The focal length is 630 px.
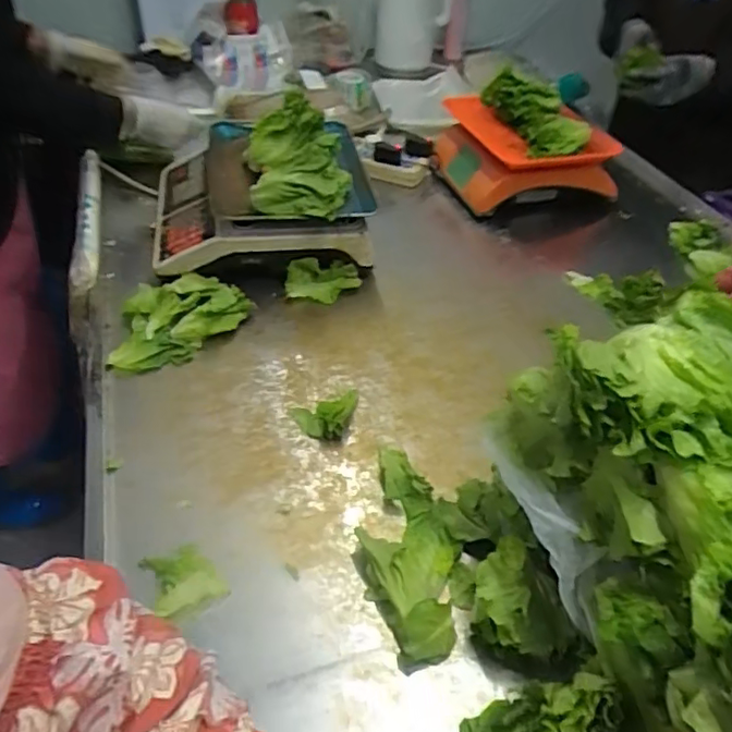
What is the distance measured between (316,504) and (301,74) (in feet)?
3.362

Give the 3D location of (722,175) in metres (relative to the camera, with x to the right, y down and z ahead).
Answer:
(0.759, -0.405, 1.344)

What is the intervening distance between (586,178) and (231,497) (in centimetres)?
78.6

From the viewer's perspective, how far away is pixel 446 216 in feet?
3.629

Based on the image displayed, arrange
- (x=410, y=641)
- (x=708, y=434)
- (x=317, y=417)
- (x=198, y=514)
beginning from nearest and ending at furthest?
1. (x=708, y=434)
2. (x=410, y=641)
3. (x=198, y=514)
4. (x=317, y=417)

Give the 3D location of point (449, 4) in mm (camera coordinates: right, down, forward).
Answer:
(201, -872, 1525)

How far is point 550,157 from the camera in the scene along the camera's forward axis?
3.321 ft

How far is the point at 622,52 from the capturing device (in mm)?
1146

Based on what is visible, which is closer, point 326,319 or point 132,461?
point 132,461

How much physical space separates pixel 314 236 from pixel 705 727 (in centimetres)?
69.0

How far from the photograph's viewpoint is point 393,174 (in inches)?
45.59

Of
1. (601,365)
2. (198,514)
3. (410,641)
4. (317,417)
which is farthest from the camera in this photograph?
(317,417)

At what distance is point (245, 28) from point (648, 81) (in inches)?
33.37

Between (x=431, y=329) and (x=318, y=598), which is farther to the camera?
(x=431, y=329)

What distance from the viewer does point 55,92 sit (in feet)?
3.020

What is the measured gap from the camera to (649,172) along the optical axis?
4.070 ft

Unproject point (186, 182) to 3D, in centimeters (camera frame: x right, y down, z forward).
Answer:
(-28.5, -29.2, 100.5)

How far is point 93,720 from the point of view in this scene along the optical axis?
0.306 m

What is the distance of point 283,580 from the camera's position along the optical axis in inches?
23.07

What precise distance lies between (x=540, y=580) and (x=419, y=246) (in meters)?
0.639

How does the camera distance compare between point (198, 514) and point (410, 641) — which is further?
point (198, 514)

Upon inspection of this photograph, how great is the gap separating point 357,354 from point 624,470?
0.415 metres

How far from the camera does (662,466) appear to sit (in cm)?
42.0
